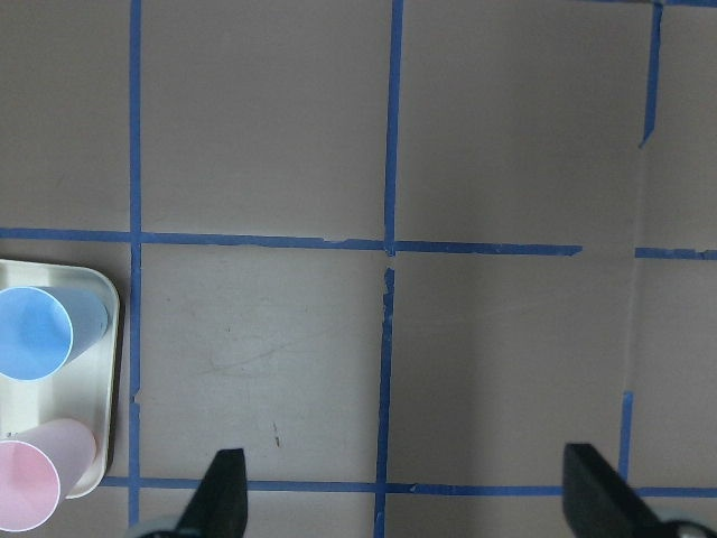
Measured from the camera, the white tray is 49.8 centimeters away.
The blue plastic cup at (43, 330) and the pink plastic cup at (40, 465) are 12.4 centimeters apart.
